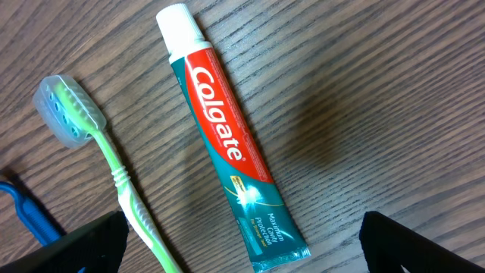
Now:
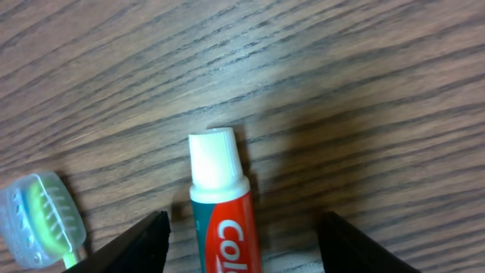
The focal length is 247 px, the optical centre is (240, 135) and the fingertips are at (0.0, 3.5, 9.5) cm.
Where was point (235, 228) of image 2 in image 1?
[205, 73]
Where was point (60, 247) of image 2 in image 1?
[88, 126]
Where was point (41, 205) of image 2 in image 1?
[67, 96]
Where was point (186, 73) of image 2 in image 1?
out of view
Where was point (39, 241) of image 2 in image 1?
[72, 118]
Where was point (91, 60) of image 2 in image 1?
out of view
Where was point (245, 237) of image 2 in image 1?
[215, 79]
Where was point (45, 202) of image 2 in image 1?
[70, 95]
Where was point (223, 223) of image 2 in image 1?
[195, 70]
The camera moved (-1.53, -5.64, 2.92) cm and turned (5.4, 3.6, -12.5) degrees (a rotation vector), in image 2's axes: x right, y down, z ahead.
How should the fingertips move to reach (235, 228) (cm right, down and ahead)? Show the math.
Match in image 1: (205, 73)
Lens distortion: small
With the camera's turn undone = (205, 73) rotated by (-5.4, -3.6, 12.5) degrees = (202, 89)
Shift in y = 89 - 228 = -139 px
Pixels from centre = 89 - 135 = -46 px
Depth = (focal length · move down - pixels from centre · move ahead) / shift = (247 · (-5.64) - (-46) · 2.92) / (-139) = (-1393.08 - (-134.32)) / (-139) = -1258.76 / (-139) = 9.1 cm
Right of the camera = (x - centre x) · depth / focal length = (235 - 240) · 9.1 / 247 = -0.2 cm
Down from the camera = (y - centre y) · depth / focal length = (228 - 135) · 9.1 / 247 = 3.4 cm
Offset = (right, down, depth) - fingertips = (-0.2, 3.4, 9.1) - (0.0, 3.5, 9.5) = (-0.2, -0.1, -0.4) cm
Would the fingertips close on that exact spot? yes
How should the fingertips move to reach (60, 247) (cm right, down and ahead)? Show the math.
Match in image 1: (88, 126)
Lens distortion: small
With the camera's turn undone = (88, 126) rotated by (-5.4, -3.6, 12.5) degrees = (70, 114)
Shift in y = 114 - 247 = -133 px
Pixels from centre = 114 - 135 = -21 px
Depth = (focal length · move down - pixels from centre · move ahead) / shift = (247 · (-5.64) - (-21) · 2.92) / (-133) = (-1393.08 - (-61.32)) / (-133) = -1331.76 / (-133) = 10.0 cm
Right of the camera = (x - centre x) · depth / focal length = (60 - 240) · 10.0 / 247 = -7.3 cm
Down from the camera = (y - centre y) · depth / focal length = (247 - 135) · 10.0 / 247 = 4.5 cm
Offset = (right, down, depth) - fingertips = (-7.3, 4.5, 10.0) - (0.0, 3.5, 9.5) = (-7.3, 1.0, 0.5) cm
Would the fingertips close on that exact spot? no
